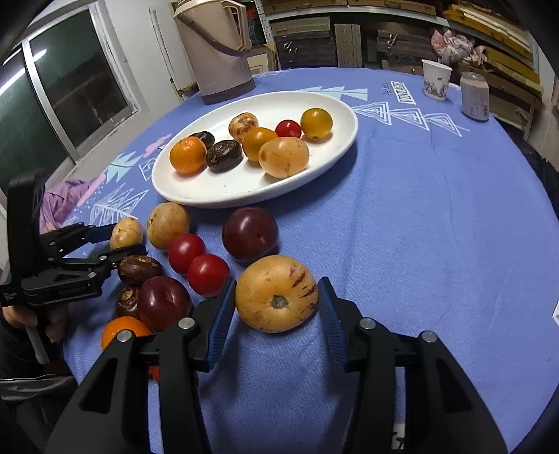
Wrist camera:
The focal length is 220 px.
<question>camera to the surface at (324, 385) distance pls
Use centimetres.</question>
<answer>around 9.6 centimetres</answer>
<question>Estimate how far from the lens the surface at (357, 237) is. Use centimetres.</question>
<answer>around 15.3 centimetres</answer>
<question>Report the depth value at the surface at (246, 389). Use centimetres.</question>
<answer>around 10.2 centimetres</answer>
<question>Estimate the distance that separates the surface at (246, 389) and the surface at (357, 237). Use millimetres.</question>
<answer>around 130 millimetres</answer>
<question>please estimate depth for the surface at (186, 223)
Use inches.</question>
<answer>around 6.7 inches</answer>
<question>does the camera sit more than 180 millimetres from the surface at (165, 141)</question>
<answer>yes</answer>
